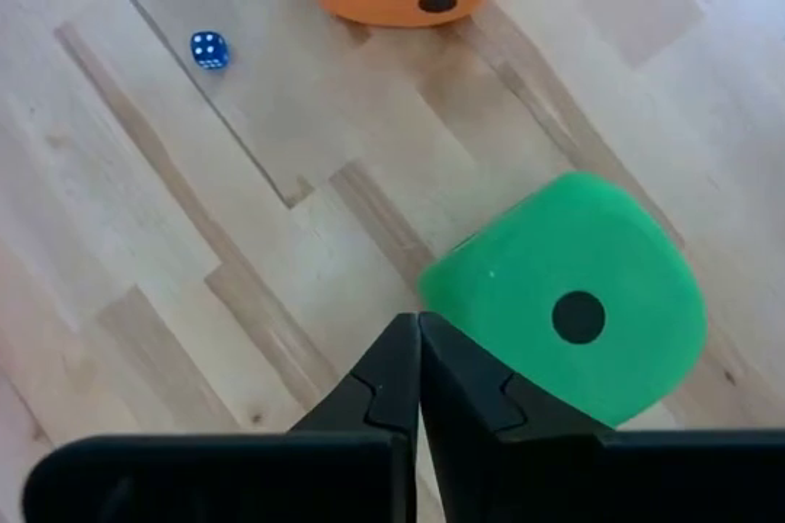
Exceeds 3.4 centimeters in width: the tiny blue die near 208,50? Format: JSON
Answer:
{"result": false}
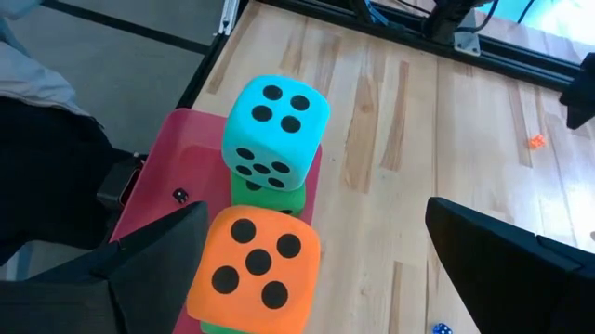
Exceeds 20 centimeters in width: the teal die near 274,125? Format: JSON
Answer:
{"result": false}
